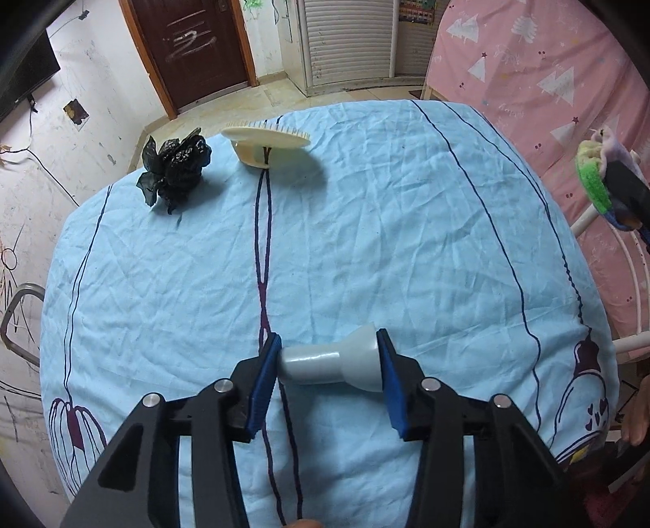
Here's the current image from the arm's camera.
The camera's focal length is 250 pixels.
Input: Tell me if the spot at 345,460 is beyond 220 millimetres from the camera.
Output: nope
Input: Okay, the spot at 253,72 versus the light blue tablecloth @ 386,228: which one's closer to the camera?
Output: the light blue tablecloth @ 386,228
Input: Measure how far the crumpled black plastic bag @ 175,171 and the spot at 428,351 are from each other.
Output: 213 millimetres
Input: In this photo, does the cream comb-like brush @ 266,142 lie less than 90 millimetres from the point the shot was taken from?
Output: nope
